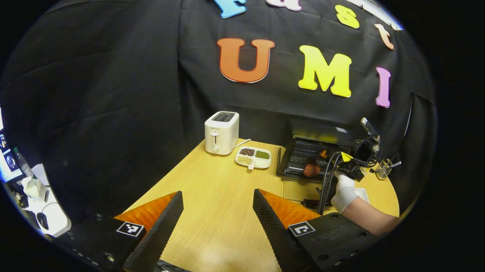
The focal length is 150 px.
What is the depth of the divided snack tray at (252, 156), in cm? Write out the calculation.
Actual span: about 15.1 cm
Edges: (236, 155), (270, 161)
Apparent span = sqrt((270 - 236)^2 + (161 - 155)^2) = 35 px
Depth = focal length * actual span / apparent span = 150 * 15.1 / 35 = 64.7 cm
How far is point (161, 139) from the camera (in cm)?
82.0
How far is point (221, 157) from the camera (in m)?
0.64
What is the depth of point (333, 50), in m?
0.53
